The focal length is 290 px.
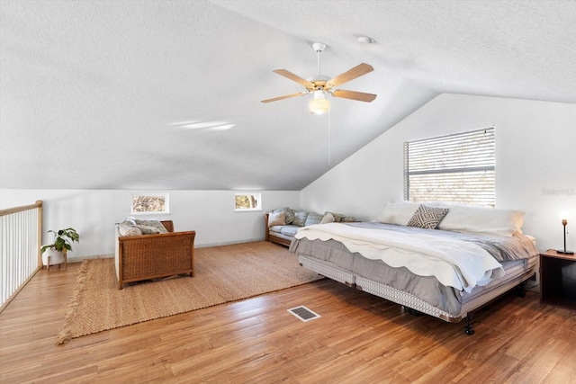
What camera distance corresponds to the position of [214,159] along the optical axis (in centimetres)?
507

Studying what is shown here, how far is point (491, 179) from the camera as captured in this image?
4035mm

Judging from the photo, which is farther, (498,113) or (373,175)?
(373,175)

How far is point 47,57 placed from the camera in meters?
2.63

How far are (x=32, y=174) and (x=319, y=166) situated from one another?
4945 mm

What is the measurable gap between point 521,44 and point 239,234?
5.82 metres

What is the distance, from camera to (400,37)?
2.12 m

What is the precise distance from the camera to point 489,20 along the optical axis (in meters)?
1.45

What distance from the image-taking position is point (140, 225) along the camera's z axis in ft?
14.1

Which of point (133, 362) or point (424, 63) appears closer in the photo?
point (133, 362)

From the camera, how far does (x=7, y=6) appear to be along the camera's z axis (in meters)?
2.18

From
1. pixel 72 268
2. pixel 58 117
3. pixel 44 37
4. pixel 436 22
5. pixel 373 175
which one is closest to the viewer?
pixel 436 22

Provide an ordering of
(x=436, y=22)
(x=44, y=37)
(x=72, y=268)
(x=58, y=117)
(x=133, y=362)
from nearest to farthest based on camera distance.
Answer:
(x=436, y=22), (x=133, y=362), (x=44, y=37), (x=58, y=117), (x=72, y=268)

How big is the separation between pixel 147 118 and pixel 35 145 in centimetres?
149

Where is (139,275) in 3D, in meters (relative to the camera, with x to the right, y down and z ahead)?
(-1.94, 1.09, 3.71)

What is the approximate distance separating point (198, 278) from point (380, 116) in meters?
3.83

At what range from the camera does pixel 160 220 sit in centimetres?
555

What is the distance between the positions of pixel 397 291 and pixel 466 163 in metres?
2.67

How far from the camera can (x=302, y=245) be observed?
3.85m

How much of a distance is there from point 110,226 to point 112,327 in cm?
317

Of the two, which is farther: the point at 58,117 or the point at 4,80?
the point at 58,117

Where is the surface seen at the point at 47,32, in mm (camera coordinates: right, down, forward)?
(-2043, -1352, 2420)

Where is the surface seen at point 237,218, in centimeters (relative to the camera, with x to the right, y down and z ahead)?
(-117, 60, 655)
